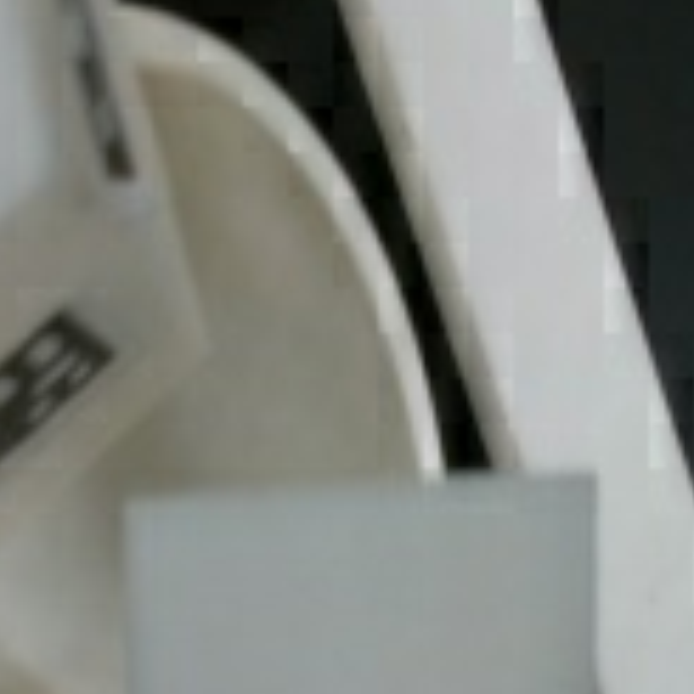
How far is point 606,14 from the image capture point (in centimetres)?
16.2

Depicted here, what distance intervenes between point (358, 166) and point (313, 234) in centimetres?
1.6

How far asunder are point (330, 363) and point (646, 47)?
2.61 inches

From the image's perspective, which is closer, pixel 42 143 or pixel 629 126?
pixel 42 143

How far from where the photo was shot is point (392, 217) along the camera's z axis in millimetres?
154

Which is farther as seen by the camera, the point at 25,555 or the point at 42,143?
the point at 25,555

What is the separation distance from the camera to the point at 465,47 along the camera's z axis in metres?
0.134

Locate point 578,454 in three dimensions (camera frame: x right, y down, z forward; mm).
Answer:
(35, 9, 138)

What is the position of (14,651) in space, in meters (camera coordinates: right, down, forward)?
(-0.055, 0.028, 0.145)

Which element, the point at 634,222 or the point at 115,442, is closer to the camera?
the point at 115,442

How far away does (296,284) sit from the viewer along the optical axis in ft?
0.476

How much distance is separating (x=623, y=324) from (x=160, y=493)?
7.5 centimetres

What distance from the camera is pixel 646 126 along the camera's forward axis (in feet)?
0.537

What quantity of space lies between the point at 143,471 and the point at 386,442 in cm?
4.0

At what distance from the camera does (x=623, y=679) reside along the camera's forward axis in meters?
0.139

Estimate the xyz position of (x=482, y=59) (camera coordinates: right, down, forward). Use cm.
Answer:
(2.0, -2.4, 13.5)

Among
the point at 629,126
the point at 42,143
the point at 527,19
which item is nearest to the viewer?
the point at 42,143

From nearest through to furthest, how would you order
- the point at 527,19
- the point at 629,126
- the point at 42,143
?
1. the point at 42,143
2. the point at 527,19
3. the point at 629,126

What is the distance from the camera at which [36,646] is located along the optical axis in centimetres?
14.6

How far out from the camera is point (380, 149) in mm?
154

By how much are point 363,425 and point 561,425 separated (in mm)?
31

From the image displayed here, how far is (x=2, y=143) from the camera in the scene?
0.064 meters
